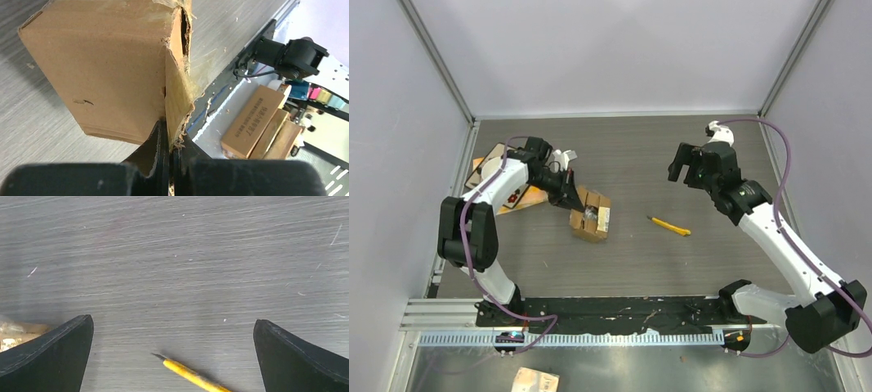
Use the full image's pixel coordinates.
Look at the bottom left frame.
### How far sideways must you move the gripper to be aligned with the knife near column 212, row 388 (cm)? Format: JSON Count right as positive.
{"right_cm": 4.6}

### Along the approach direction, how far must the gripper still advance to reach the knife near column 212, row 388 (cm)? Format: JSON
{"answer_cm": 5.1}

